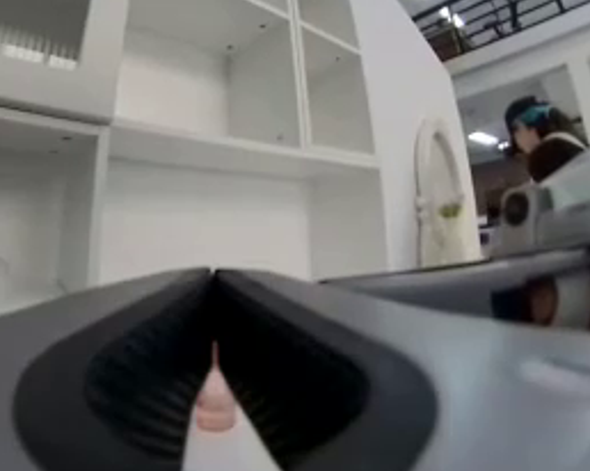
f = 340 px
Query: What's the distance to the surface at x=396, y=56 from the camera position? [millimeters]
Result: 1670 millimeters
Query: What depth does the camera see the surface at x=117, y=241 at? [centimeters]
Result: 65.4 centimeters
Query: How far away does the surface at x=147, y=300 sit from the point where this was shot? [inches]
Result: 3.5 inches
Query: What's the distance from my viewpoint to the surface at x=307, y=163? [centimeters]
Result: 78.6 centimeters
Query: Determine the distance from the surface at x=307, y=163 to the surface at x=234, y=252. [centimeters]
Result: 28.7 centimeters
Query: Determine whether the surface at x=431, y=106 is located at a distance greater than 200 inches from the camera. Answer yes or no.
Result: No
